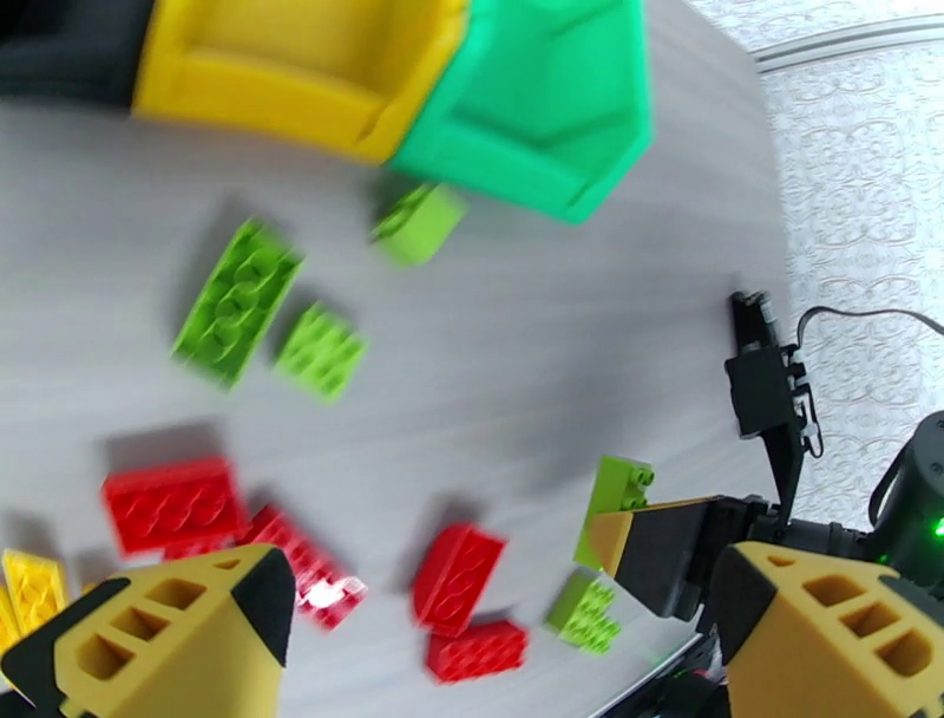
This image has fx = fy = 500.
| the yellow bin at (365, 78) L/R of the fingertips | left |
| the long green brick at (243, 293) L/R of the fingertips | left |
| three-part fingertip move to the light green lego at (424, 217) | 3.0 cm left, 3.7 cm up, 16.2 cm forward |
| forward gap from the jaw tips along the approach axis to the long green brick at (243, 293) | 11.3 cm |
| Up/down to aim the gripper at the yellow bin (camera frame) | up |
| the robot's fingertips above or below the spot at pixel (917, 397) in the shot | below |
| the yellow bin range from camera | 22.1 cm |
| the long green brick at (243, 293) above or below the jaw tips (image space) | above |
